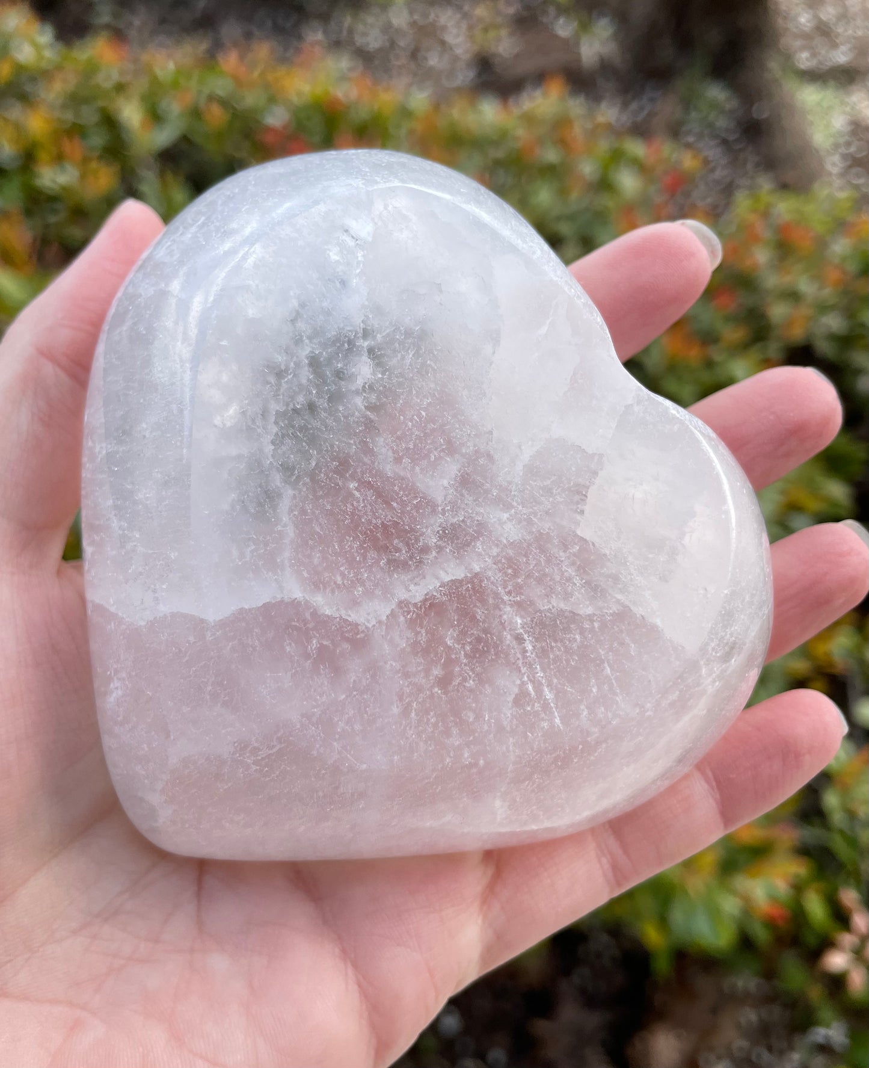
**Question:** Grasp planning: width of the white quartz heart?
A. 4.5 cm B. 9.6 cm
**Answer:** B

